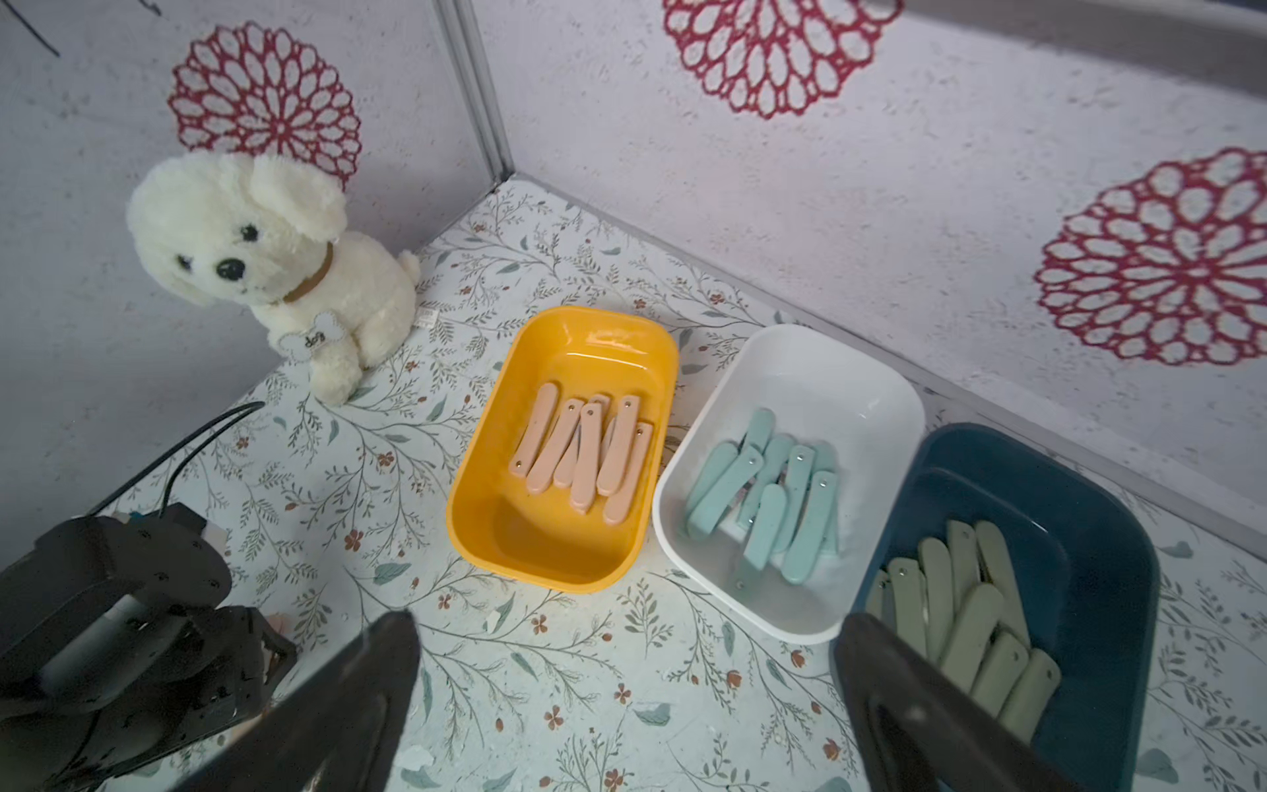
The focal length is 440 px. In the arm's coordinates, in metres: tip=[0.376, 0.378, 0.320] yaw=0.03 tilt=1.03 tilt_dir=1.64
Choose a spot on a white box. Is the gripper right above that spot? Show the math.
White box: at (822, 384)
Where the gripper would land: (653, 674)
Gap right in the image ~ 0.181 m
Gap up in the image ~ 0.241 m
Image right, in the arm's axes = (cos(yaw), sin(yaw)) = (cos(0.03), sin(0.03)) = (1.000, 0.030)
Image up, in the arm's axes = (-sin(yaw), cos(yaw)) = (-0.030, 1.000)
Move = gap right * image right + gap up * image up = 0.181 * (1.000, 0.030) + 0.241 * (-0.030, 1.000) = (0.174, 0.246) m
New position = tip + move = (0.376, 0.378) + (0.174, 0.246) = (0.550, 0.624) m
Length of the move = sqrt(0.174**2 + 0.246**2) = 0.301 m
Lined up (within 0.02 m)? 0.301 >= 0.02, so no
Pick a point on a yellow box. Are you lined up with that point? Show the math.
Yellow box: at (541, 534)
Where the gripper would land: (653, 674)
Gap right in the image ~ -0.101 m
Gap up in the image ~ 0.104 m
Image right, in the arm's axes = (cos(yaw), sin(yaw)) = (cos(0.03), sin(0.03)) = (1.000, 0.030)
Image up, in the arm's axes = (-sin(yaw), cos(yaw)) = (-0.030, 1.000)
Move = gap right * image right + gap up * image up = -0.101 * (1.000, 0.030) + 0.104 * (-0.030, 1.000) = (-0.104, 0.101) m
New position = tip + move = (0.376, 0.378) + (-0.104, 0.101) = (0.272, 0.479) m
Length of the move = sqrt((-0.104)**2 + 0.101**2) = 0.145 m
Lined up (within 0.02 m)? 0.145 >= 0.02, so no
